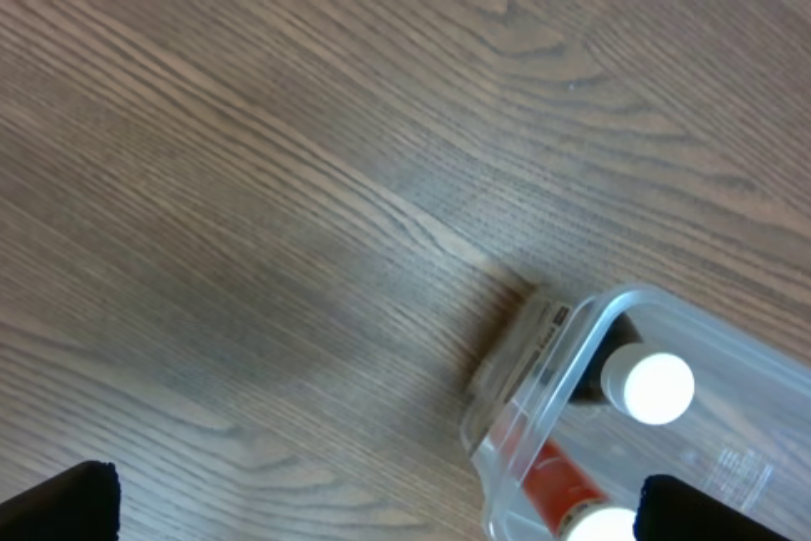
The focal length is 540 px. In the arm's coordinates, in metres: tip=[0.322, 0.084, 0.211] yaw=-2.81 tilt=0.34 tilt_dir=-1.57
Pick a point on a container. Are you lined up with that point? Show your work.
Container: at (776, 441)
Spot straight below the gripper: (330, 310)
Offset right in the image ≈ 0.295 m
Offset up in the image ≈ -0.089 m
Image right, in the arm's axes = (cos(yaw), sin(yaw)) = (cos(-2.81), sin(-2.81)) = (-0.946, -0.326)
Image up, in the arm's axes = (-sin(yaw), cos(yaw)) = (0.326, -0.946)
Move = offset right · image right + offset up · image up = 0.295 · (-0.946, -0.326) + (-0.089) · (0.326, -0.946) = (-0.308, -0.012) m
Target = tip + move = (0.322, 0.084) + (-0.308, -0.012) = (0.014, 0.072) m
Distance to move = √((-0.308)² + (-0.012)²) = 0.308 m
Lined up (within 0.02 m)? 0.308 ≥ 0.02, so no
